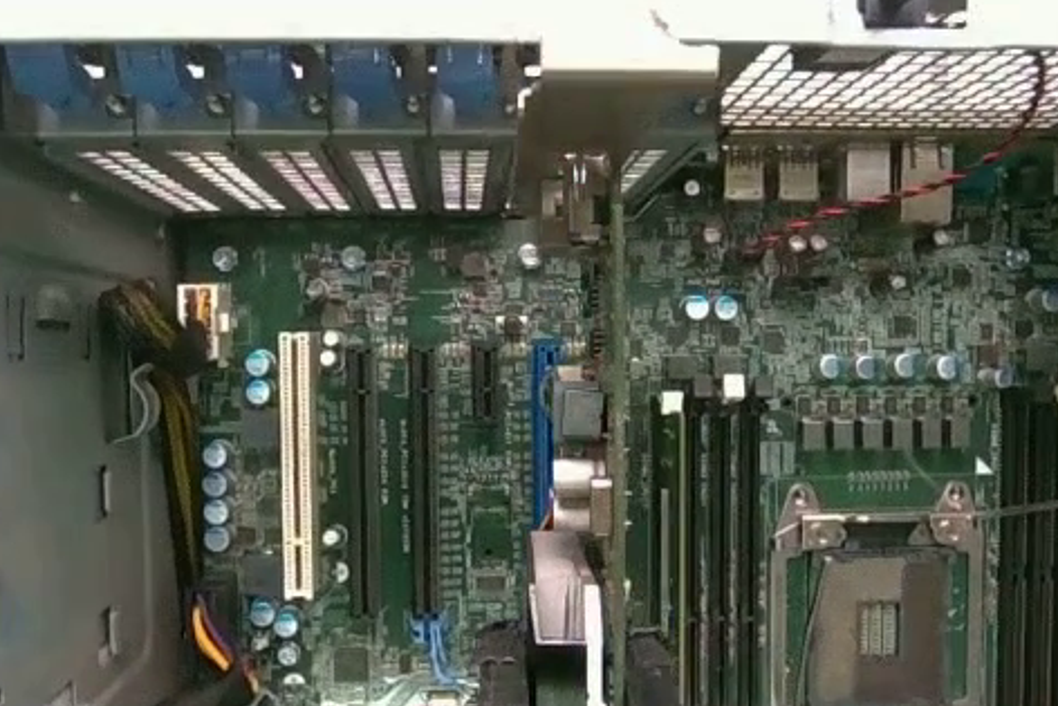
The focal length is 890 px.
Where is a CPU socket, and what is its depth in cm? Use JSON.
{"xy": [875, 617], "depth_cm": 30.9}
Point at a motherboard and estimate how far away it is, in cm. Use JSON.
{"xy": [453, 292], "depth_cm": 29.6}
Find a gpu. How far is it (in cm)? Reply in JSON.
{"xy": [570, 617], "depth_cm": 13.9}
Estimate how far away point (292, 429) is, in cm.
28.3
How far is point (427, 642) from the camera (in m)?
0.294
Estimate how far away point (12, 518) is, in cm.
18.8
